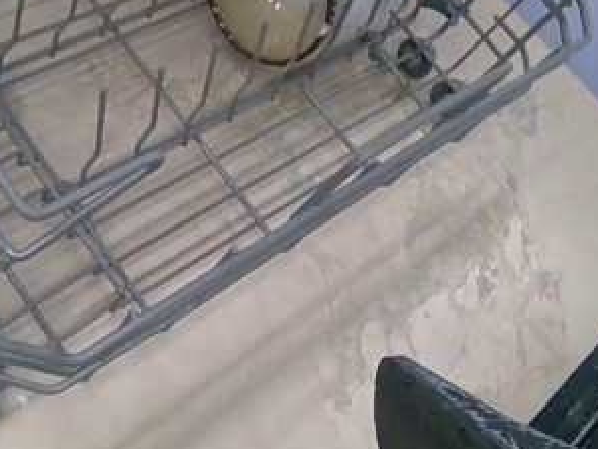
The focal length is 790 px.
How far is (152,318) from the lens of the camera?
356 millimetres

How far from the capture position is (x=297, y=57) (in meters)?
0.58

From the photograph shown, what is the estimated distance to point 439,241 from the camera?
65.3cm

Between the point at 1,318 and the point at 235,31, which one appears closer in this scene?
the point at 1,318

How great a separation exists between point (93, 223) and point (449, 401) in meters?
0.43

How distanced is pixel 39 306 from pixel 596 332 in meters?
0.46

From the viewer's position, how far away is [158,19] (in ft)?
2.02

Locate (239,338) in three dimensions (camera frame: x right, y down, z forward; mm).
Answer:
(-42, 78, 538)

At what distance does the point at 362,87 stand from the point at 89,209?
0.912 ft

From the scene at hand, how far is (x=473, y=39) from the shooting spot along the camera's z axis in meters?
0.79

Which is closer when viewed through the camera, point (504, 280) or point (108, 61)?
point (108, 61)

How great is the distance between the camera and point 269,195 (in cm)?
59.8

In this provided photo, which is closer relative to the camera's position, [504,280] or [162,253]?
[162,253]

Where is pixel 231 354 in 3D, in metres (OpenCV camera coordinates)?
(-0.047, 0.088, 0.531)

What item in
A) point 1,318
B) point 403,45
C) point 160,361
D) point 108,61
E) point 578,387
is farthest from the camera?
point 403,45

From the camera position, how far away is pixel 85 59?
1.886 feet

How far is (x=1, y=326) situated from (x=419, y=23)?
0.50 metres

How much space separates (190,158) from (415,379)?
1.518ft

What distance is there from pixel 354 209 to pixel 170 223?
157 millimetres

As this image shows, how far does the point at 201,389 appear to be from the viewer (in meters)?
0.51

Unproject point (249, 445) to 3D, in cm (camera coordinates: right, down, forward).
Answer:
(-3.3, 14.4, 50.8)

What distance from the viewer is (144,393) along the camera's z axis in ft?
1.61

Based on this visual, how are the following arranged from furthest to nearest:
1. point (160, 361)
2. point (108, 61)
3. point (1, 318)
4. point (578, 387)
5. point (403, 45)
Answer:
point (403, 45) → point (578, 387) → point (108, 61) → point (160, 361) → point (1, 318)
